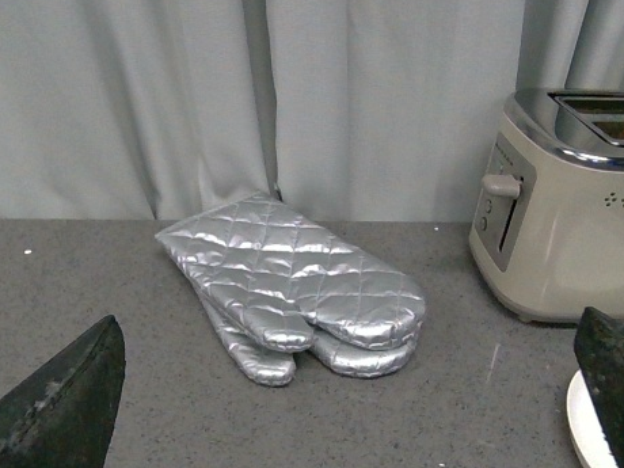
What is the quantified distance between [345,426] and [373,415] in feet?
0.085

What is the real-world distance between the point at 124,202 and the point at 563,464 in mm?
526

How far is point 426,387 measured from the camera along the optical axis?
1.517ft

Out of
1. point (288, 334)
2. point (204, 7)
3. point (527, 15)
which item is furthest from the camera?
point (527, 15)

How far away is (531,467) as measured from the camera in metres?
0.402

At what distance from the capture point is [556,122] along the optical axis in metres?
0.482

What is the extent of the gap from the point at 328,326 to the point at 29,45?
416mm

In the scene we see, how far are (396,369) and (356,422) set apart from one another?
0.215 feet

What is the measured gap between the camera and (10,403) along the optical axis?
71 millimetres

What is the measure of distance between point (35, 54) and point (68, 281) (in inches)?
9.37

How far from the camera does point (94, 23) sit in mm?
539

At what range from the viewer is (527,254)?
49.5 cm

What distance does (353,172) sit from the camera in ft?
2.125

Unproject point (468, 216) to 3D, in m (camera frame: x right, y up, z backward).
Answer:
(0.193, 0.022, -0.677)

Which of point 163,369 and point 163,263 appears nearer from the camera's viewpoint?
point 163,369

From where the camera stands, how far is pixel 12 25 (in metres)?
0.529

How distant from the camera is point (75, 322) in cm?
50.8

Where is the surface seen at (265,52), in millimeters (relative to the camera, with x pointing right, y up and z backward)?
(-50, 191, -566)

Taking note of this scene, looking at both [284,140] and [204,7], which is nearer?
[204,7]

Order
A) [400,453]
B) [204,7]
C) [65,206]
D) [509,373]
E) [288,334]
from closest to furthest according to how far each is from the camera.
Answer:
[400,453]
[288,334]
[509,373]
[204,7]
[65,206]

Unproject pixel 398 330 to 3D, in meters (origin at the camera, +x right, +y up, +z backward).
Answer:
(0.072, -0.081, -0.459)

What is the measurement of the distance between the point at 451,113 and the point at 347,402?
336 millimetres

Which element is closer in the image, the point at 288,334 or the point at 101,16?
the point at 288,334
